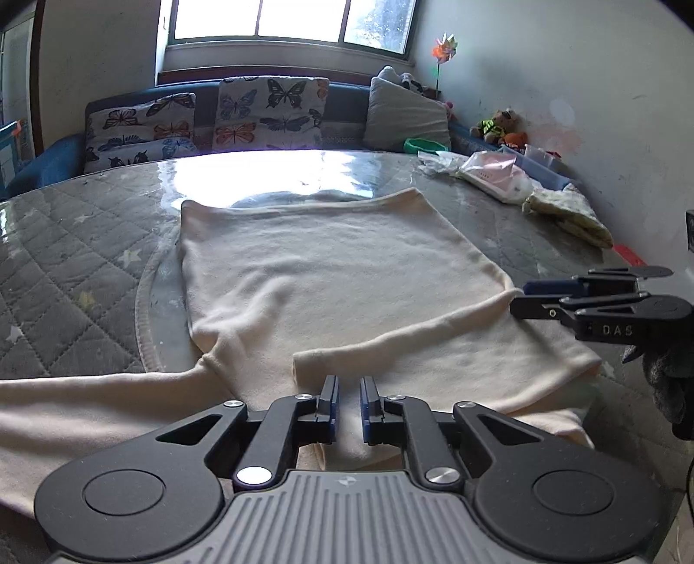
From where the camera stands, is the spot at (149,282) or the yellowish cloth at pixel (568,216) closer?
It looks like the spot at (149,282) is nearer.

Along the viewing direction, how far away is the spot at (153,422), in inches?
Depth: 5.4 inches.

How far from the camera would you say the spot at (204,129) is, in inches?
It's about 54.9 inches away.

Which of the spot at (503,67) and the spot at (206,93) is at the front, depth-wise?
The spot at (206,93).

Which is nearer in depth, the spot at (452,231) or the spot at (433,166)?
The spot at (452,231).

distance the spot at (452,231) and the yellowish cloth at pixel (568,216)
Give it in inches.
About 12.2 inches, straight-line.

